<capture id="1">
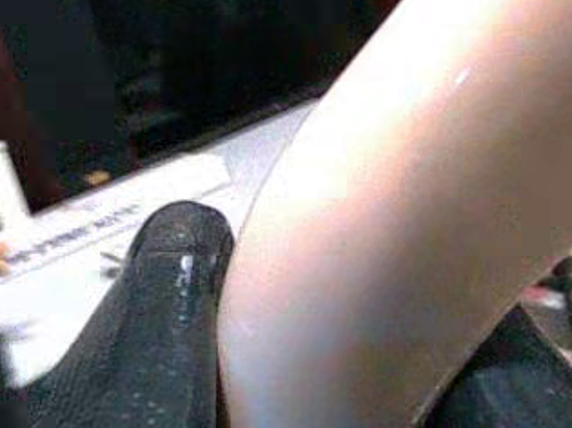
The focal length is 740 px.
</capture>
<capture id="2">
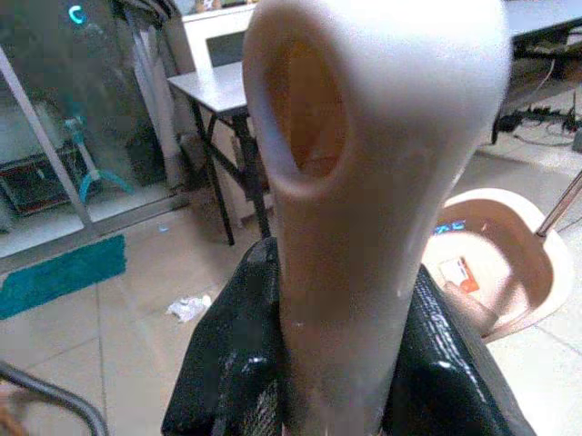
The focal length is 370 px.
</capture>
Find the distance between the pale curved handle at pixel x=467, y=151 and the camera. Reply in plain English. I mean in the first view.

From the lens, the pale curved handle at pixel x=467, y=151 is about 2.3 inches away.

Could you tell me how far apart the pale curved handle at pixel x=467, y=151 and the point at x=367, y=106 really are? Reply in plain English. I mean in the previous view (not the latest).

The distance separating the pale curved handle at pixel x=467, y=151 and the point at x=367, y=106 is roughly 0.4 inches.

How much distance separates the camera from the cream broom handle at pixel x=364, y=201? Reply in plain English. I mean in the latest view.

The distance between the lens and the cream broom handle at pixel x=364, y=201 is 2.2 inches.

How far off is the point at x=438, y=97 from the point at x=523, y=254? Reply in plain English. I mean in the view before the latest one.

The point at x=438, y=97 lies at a distance from the point at x=523, y=254 of about 0.6 inches.

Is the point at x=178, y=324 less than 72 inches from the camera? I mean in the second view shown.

yes

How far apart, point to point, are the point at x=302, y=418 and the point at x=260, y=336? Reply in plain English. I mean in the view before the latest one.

The point at x=260, y=336 lies at a distance from the point at x=302, y=418 of about 0.3 inches.

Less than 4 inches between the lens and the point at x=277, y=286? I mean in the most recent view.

yes

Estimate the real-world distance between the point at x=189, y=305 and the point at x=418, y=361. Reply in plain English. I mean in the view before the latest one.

distance from the point at x=189, y=305 to the point at x=418, y=361 is roughly 0.8 inches

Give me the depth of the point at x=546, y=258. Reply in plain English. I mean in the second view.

The distance from the camera to the point at x=546, y=258 is 21.3 inches.

